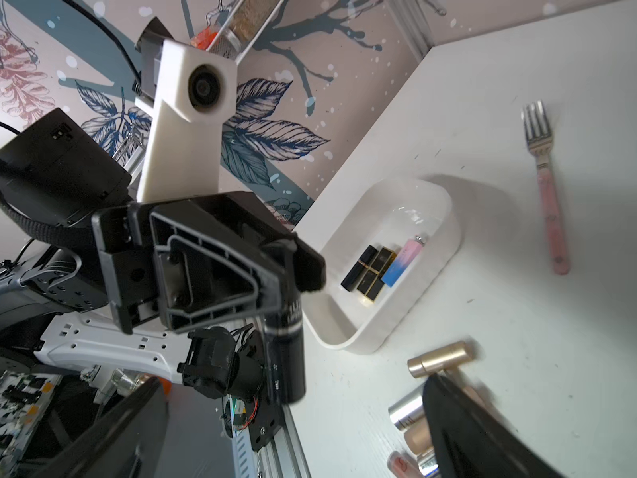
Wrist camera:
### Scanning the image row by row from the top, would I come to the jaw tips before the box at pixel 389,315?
no

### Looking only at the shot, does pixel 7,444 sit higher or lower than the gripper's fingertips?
lower

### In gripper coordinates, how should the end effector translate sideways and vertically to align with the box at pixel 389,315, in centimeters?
right by 11 / down by 14

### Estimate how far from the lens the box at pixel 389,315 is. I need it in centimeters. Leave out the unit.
33

